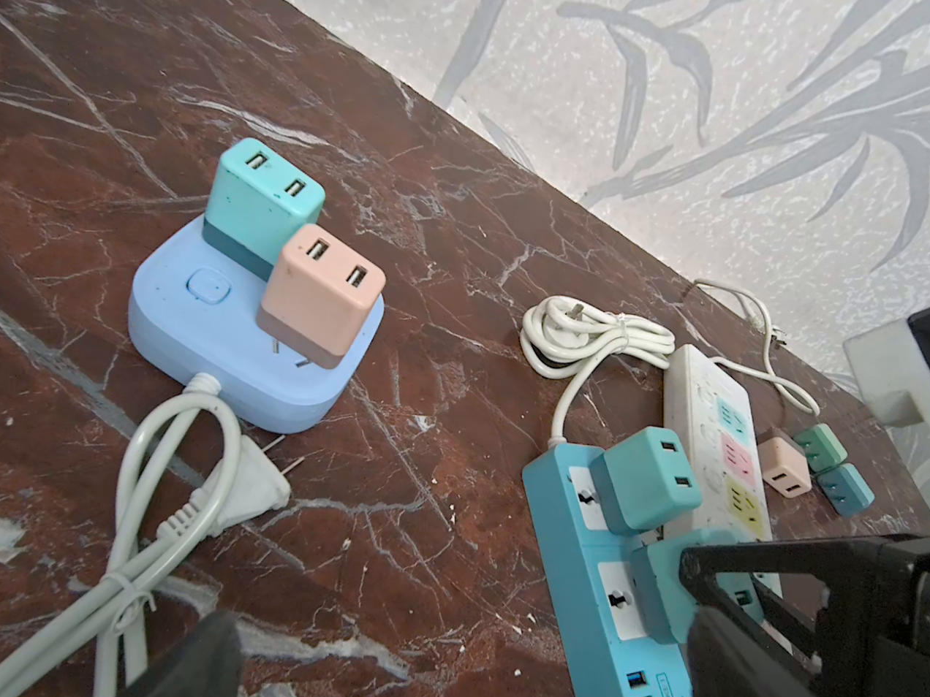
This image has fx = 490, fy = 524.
1. Once the picture is given a quarter turn to the left, is the blue power strip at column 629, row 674 positioned higher or lower than the teal plug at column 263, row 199?
(A) higher
(B) lower
A
2. Which way does the blue power strip travel if it's shoved outward, away from the photo's middle, left or right?
(A) left
(B) right
B
3. Which half of the photo could be discarded by mistake without losing the teal plug, left or right?
(A) left
(B) right
B
